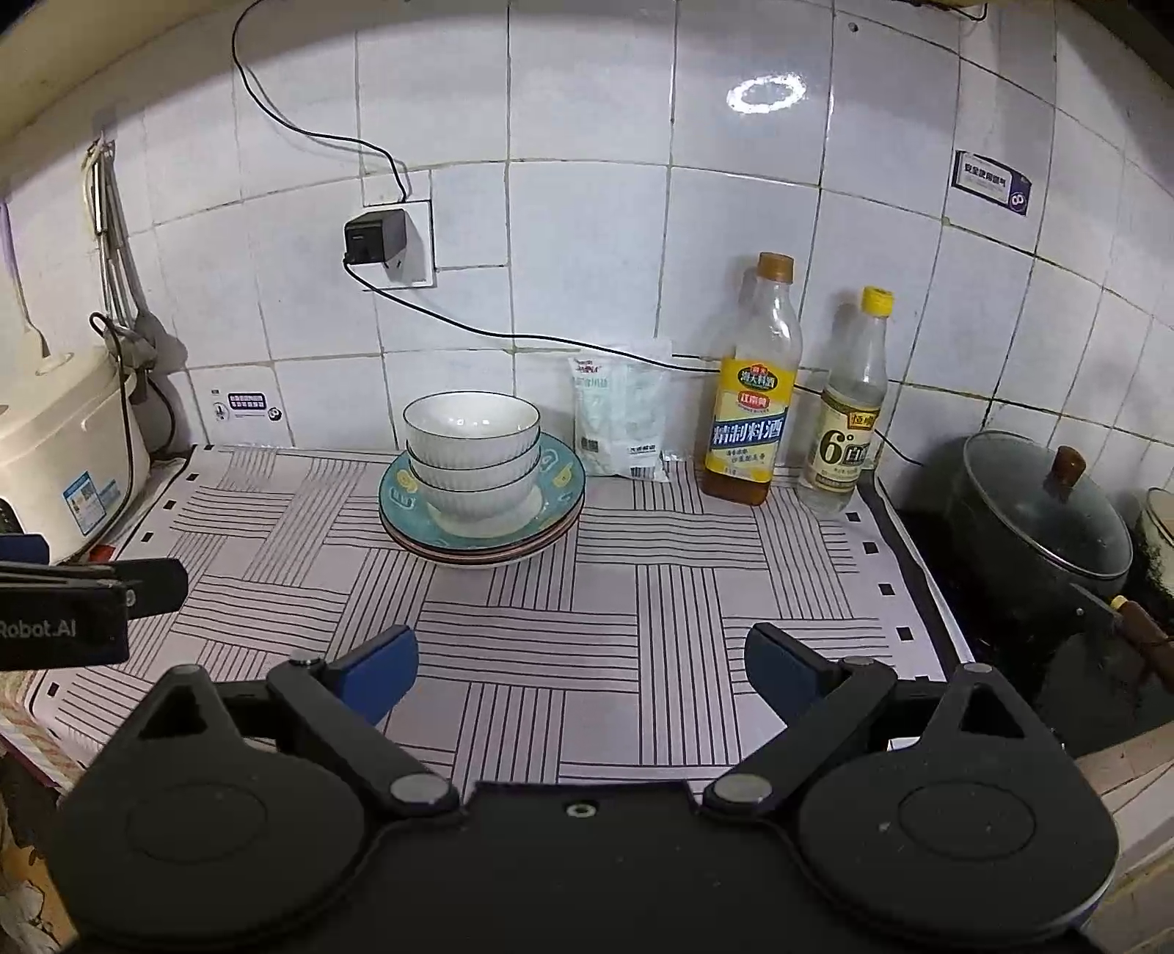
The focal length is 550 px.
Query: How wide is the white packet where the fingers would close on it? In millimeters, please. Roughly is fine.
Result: 93 millimetres
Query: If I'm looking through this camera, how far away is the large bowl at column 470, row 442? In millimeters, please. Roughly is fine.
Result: 426 millimetres
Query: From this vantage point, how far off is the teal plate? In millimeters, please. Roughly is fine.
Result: 495 millimetres
